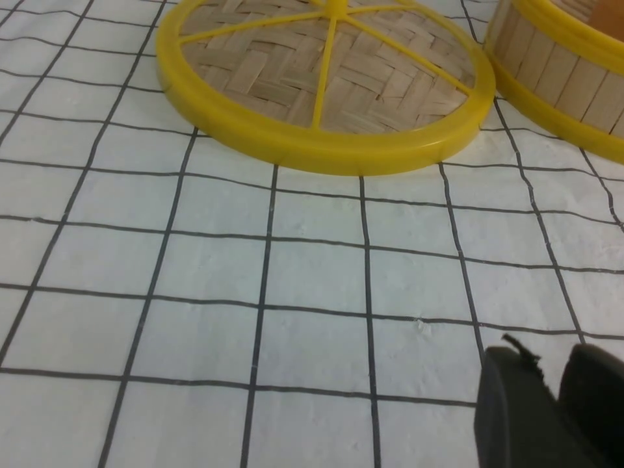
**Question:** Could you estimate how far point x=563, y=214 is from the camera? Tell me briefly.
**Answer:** Point x=563, y=214 lies at roughly 32.4 centimetres from the camera.

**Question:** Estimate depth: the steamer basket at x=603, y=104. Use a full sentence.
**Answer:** The scene depth at the steamer basket at x=603, y=104 is 35.6 centimetres.

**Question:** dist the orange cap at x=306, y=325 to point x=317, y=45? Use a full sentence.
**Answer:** This image doesn't seem to have an orange cap in it.

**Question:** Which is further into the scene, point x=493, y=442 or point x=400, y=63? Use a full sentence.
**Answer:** Ranking point x=493, y=442 and point x=400, y=63 by depth, the farther comes out as point x=400, y=63.

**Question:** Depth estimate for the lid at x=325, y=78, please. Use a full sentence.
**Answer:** Measured from the camera, the lid at x=325, y=78 is 34.6 centimetres away.

